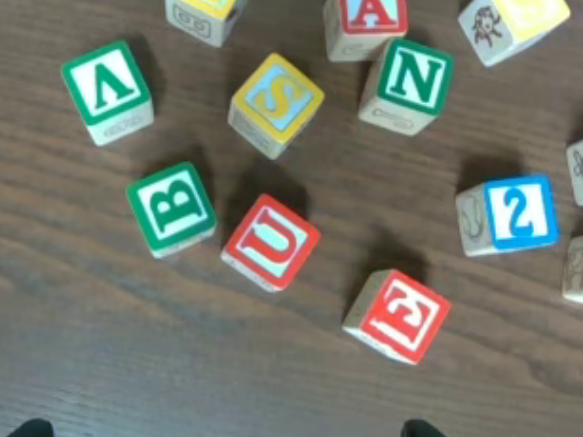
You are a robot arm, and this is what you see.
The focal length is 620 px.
**Question:** Ignore everything else; how wide is the red-edged block at <276, 238>? Reply in plain English.
**Answer:** It's about 3.1cm across.

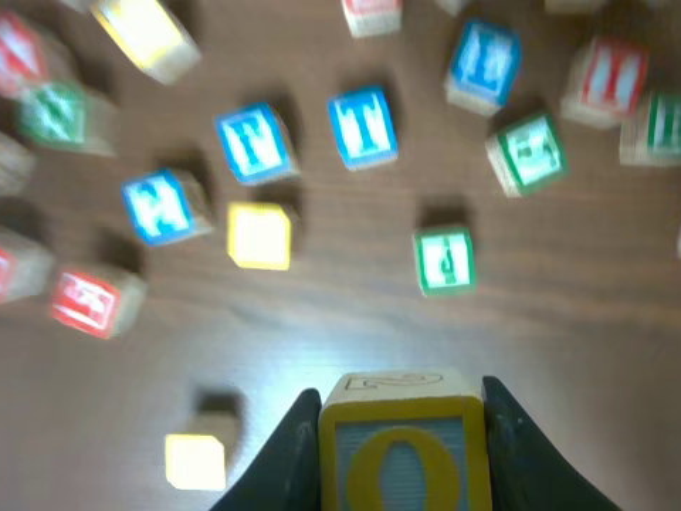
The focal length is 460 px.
**Question:** Ignore everything else; how wide is the yellow cube at <258, 220>? Reply in plain English.
**Answer:** It's about 3.4cm across.

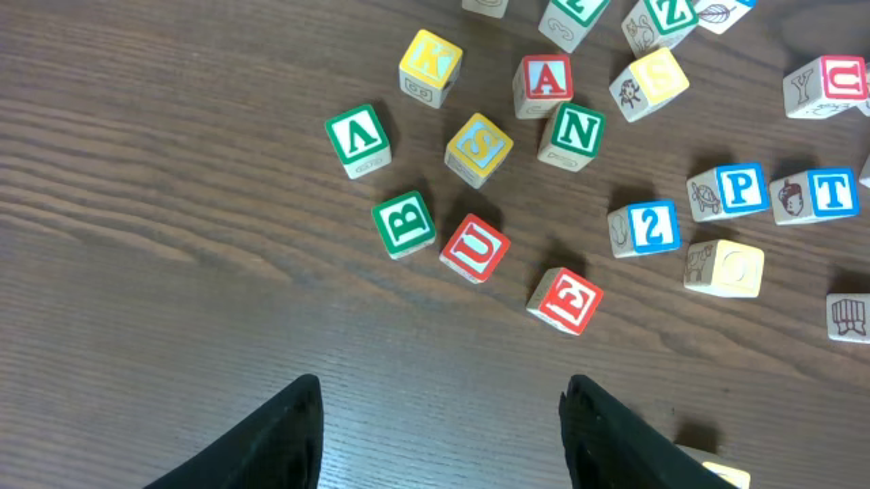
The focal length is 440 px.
**Question:** Ignore everything else; how wide is the yellow-topped cube at <430, 65>? Reply in plain English.
**Answer:** It's about 3.3cm across.

